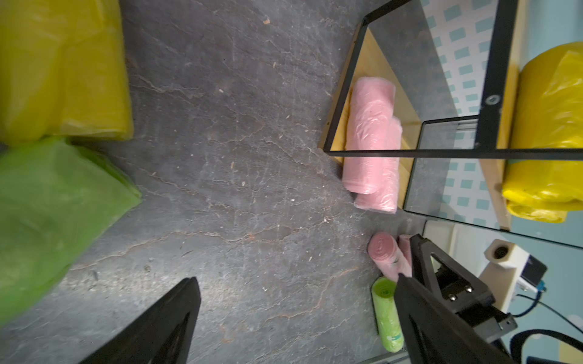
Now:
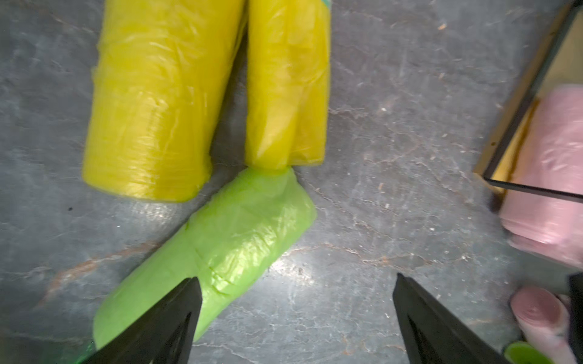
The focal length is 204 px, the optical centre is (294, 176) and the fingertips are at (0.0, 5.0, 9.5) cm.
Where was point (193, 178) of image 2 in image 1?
out of view
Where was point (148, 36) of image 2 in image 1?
out of view
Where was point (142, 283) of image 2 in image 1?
out of view
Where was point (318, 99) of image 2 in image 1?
[99, 63]
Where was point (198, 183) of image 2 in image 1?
out of view
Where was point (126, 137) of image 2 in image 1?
out of view
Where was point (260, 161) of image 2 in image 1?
[10, 133]
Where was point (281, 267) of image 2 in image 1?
[117, 269]
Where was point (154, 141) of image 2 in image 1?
out of view
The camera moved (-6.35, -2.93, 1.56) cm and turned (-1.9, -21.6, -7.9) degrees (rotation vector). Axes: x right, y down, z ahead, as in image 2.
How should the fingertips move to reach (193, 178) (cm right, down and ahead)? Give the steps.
Same point in image 1: out of view, so can't triangulate
Depth ≈ 11.3 cm
Right of the camera = (x − centre x) × depth ÷ focal length = (193 − 294) × 11.3 ÷ 204 = -5.6 cm
Down from the camera = (y − centre y) × depth ÷ focal length = (178 − 176) × 11.3 ÷ 204 = 0.1 cm
From the fingertips = (right, down, depth) − fingertips = (-5.6, 0.1, 11.3) − (0.0, 5.0, 9.5) = (-5.6, -4.9, 1.8) cm
Would the fingertips close on that exact spot? no
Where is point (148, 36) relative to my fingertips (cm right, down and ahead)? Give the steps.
Same point in image 1: out of view, so can't triangulate
Depth ≈ 8.9 cm
Right of the camera ≈ -6.4 cm
Down from the camera ≈ -5.8 cm
From the fingertips = (right, down, depth) − fingertips = (-6.4, -5.8, 8.9) − (0.0, 5.0, 9.5) = (-6.4, -10.8, -0.6) cm
Would the fingertips close on that exact spot? no
